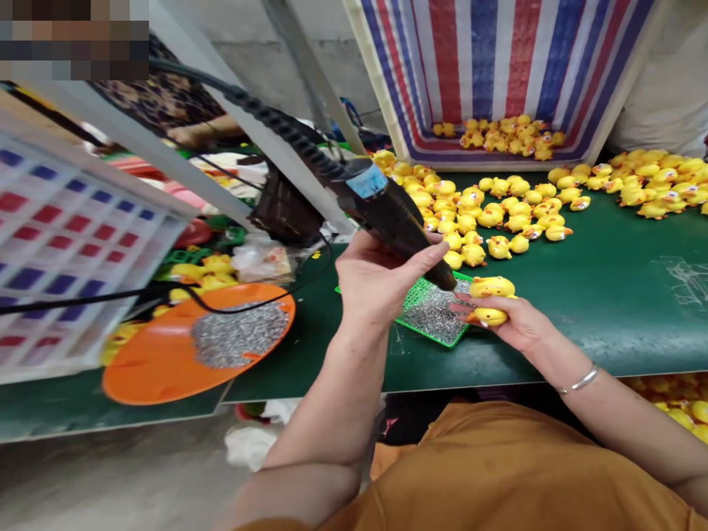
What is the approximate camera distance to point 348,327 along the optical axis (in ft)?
0.724

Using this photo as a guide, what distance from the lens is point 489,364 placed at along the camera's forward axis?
0.297m

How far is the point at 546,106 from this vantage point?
67.0 centimetres

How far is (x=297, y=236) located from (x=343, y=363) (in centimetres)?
40.7

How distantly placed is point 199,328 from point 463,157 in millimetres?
880

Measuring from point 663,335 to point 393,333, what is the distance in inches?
17.52

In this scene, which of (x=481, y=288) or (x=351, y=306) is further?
(x=481, y=288)

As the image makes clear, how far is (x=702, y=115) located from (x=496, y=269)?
0.819 m

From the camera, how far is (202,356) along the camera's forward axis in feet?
1.750

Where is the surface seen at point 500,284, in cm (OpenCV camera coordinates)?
(17.2, 3.2, 25.5)

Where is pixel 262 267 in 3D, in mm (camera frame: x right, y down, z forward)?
(-149, 6, 578)

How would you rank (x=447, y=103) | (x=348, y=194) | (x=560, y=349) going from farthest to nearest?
(x=447, y=103), (x=560, y=349), (x=348, y=194)

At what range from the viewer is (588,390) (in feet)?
0.529

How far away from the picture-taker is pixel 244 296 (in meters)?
0.584

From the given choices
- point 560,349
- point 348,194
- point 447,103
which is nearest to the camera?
point 348,194

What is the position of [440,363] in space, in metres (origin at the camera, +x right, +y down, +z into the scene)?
(0.117, 0.196, 0.335)

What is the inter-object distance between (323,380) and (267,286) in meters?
0.351

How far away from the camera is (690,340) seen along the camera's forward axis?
0.547 ft

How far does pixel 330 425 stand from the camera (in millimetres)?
252

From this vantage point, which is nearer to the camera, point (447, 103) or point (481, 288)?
point (481, 288)

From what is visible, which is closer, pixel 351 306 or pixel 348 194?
pixel 348 194

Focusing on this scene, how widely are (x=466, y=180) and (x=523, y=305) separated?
68.2 cm

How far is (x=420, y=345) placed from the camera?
0.370 meters
